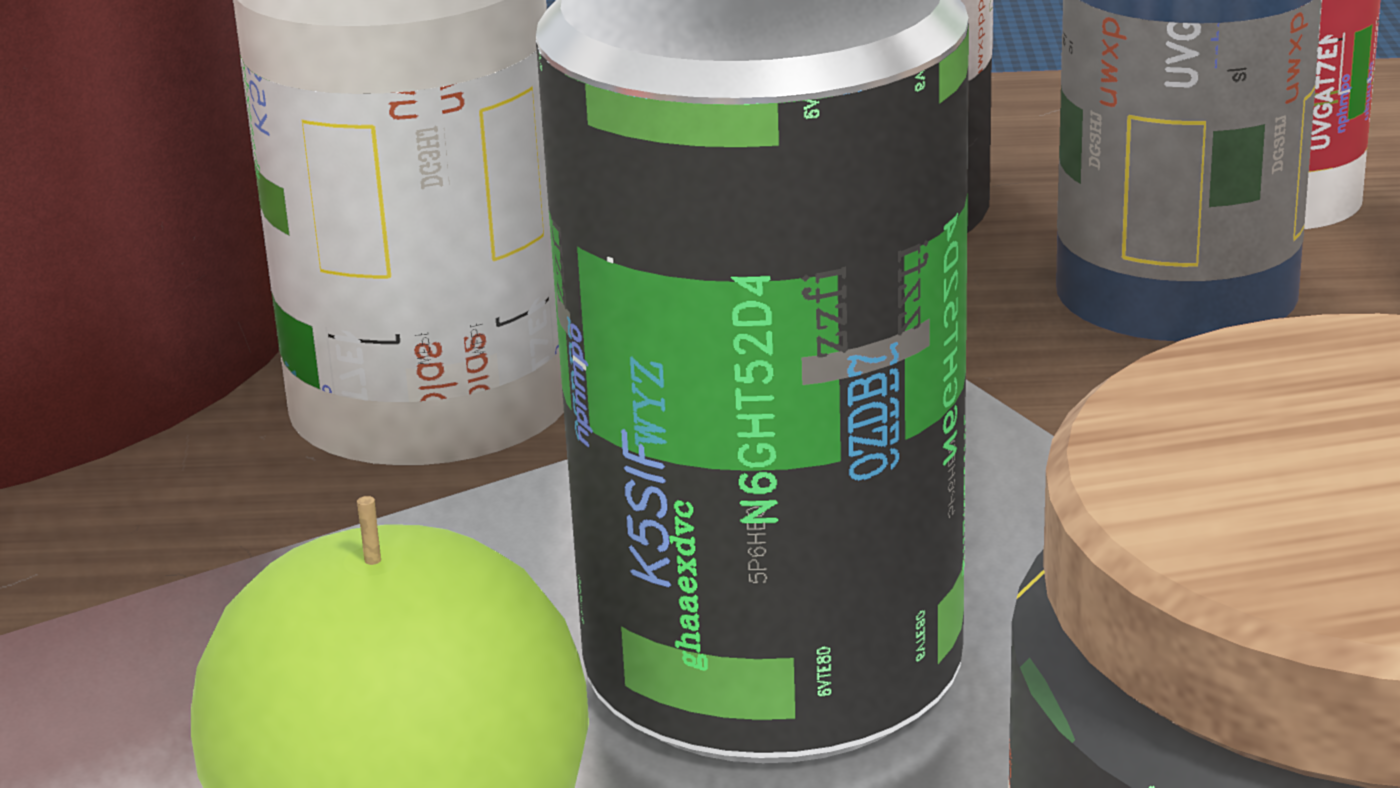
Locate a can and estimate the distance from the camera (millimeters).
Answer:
(762, 360), 372 millimeters

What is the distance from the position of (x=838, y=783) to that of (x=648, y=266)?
9.4 centimetres

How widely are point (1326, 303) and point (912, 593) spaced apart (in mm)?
211

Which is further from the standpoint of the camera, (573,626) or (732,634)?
(573,626)

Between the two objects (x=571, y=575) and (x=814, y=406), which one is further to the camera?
(x=571, y=575)

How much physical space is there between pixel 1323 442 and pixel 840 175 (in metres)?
0.127

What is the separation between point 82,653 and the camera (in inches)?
17.66

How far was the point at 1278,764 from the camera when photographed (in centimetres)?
22.2

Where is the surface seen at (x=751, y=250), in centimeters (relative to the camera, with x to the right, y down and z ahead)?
(0.7, -2.1, 36.3)

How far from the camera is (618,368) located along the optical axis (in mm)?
382

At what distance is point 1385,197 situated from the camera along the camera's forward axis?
0.625m

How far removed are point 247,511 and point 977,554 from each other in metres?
0.150

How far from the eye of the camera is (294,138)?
495 millimetres

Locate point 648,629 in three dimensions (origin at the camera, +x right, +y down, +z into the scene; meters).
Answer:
(-0.008, 0.038, 0.402)

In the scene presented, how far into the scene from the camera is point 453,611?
359 mm

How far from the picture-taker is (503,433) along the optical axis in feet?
1.726

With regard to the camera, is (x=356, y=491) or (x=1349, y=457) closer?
(x=1349, y=457)

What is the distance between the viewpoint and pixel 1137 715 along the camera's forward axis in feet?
0.765
